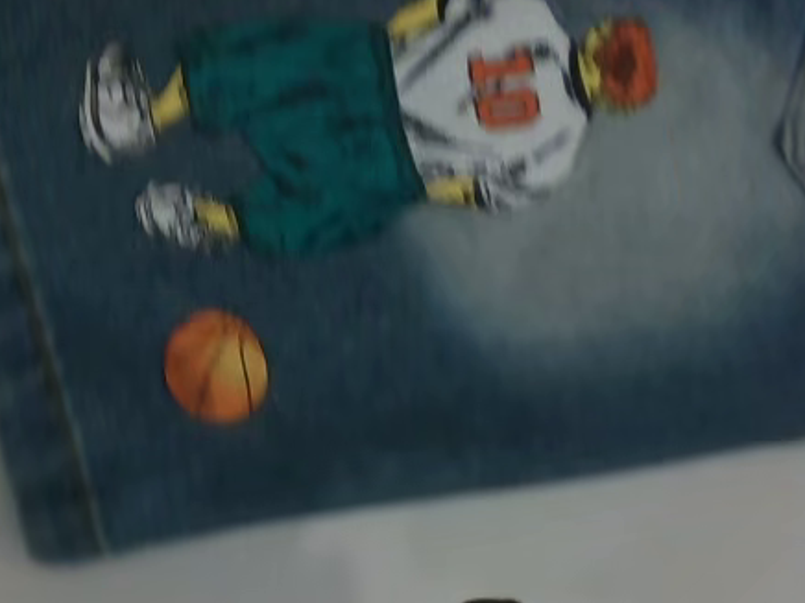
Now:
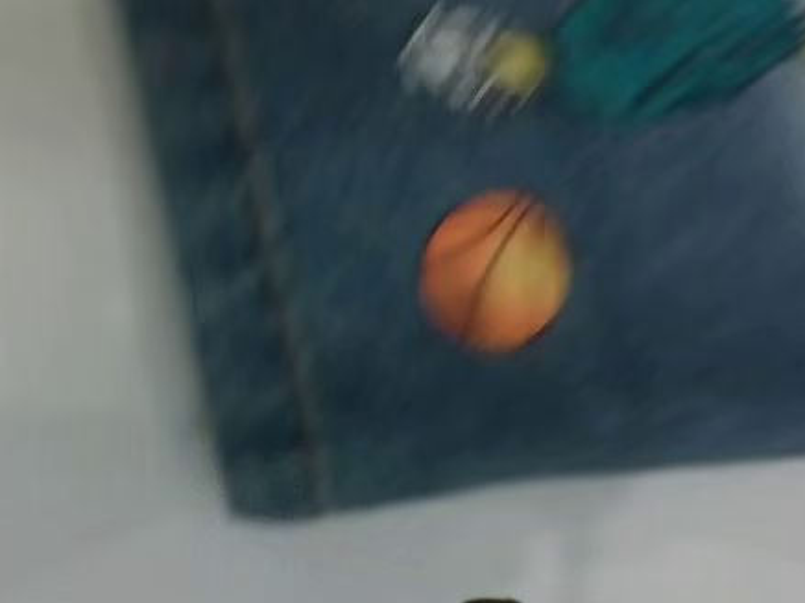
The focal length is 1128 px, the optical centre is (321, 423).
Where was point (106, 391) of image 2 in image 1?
out of view
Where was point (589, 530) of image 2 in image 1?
[322, 577]
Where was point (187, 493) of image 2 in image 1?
out of view
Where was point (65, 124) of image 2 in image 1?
out of view
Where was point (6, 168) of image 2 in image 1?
out of view
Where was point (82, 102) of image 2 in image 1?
out of view
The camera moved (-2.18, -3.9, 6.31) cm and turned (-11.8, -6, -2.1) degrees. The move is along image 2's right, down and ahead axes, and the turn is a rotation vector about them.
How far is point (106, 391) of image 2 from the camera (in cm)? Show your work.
In image 1: out of view, so can't triangulate
Estimated depth ≈ 19.5 cm
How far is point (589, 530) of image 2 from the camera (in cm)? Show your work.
In image 1: (322, 577)
Lens distortion: small
With the camera's turn undone = (322, 577) rotated by (11.8, 6, 2.1) degrees = (439, 346)
Parallax in y = 346 - 530 = -184 px
Pixels from centre = 346 - 423 = -77 px
Depth = (focal length * move down - pixels from centre * move ahead) / parallax = (1128 * (-3.9) - (-77) * 6.31) / (-184) = (-4399.2 - (-485.87)) / (-184) = -3913.33 / (-184) = 21.3 cm
